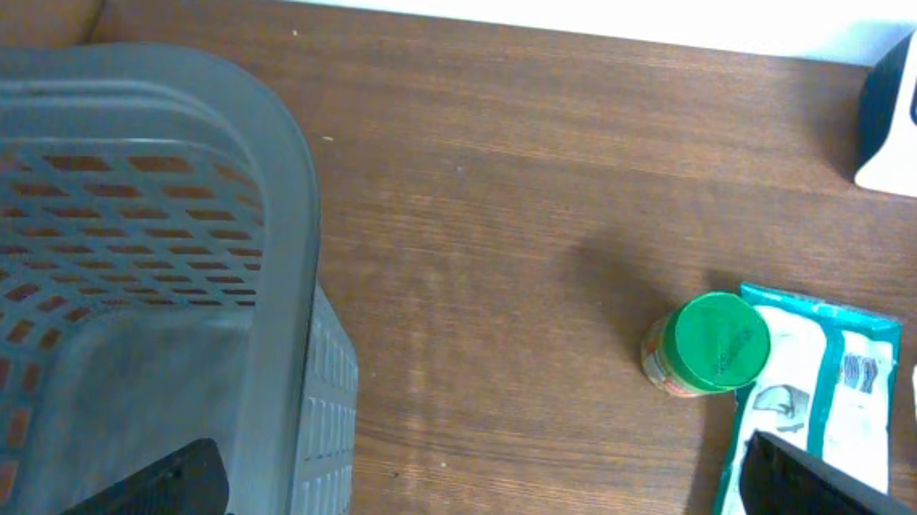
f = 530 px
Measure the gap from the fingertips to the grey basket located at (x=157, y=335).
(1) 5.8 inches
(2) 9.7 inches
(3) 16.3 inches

3

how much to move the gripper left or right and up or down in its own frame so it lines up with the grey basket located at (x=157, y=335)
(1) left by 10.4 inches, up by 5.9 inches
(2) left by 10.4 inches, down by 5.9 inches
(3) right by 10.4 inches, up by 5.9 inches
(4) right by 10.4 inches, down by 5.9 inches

2

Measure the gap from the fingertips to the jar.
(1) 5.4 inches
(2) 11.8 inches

2

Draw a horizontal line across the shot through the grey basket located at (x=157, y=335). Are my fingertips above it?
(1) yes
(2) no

2

